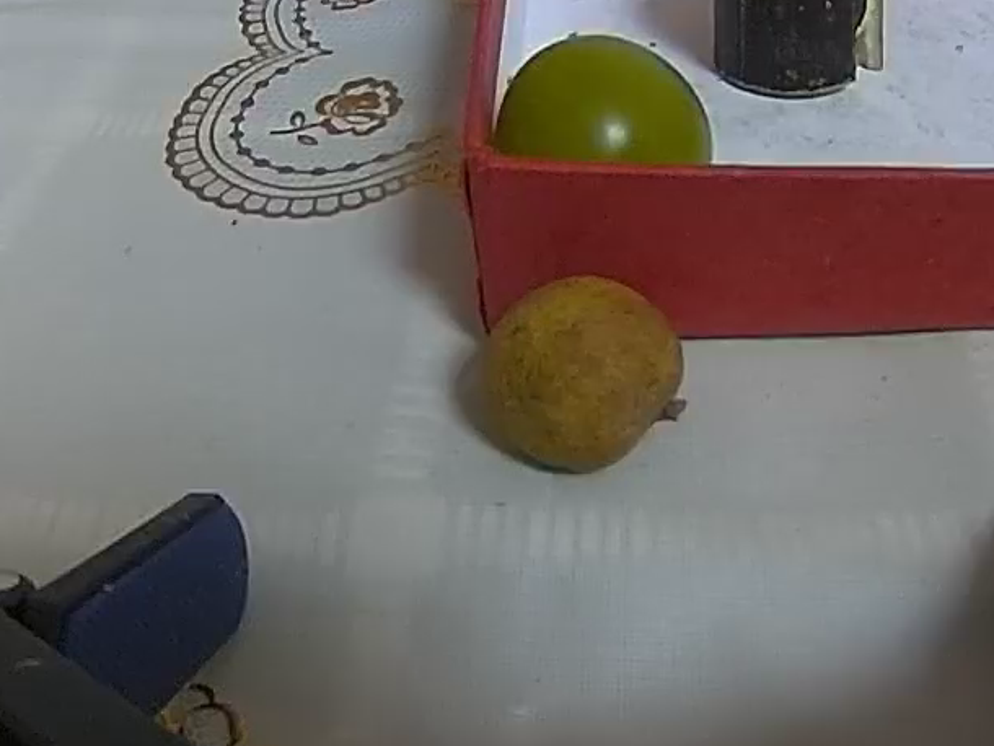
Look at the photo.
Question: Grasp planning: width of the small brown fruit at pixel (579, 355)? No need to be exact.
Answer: About 0.03 m

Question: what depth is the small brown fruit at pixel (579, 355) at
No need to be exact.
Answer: About 0.16 m

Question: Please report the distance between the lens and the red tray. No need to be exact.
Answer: About 0.18 m

